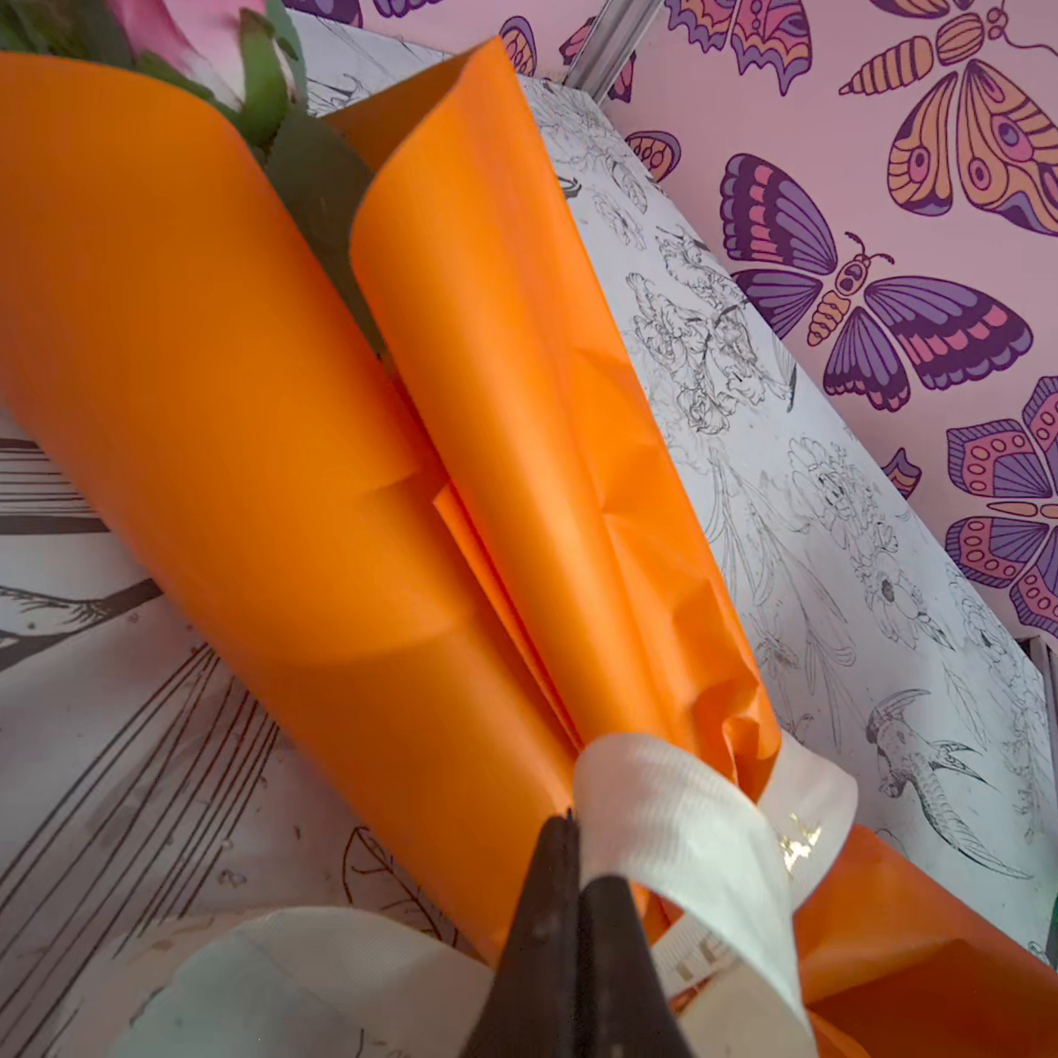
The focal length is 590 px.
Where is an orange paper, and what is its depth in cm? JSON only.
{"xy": [435, 556], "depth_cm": 13.2}
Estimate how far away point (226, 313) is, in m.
0.122
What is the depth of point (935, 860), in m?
0.321
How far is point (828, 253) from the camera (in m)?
0.599
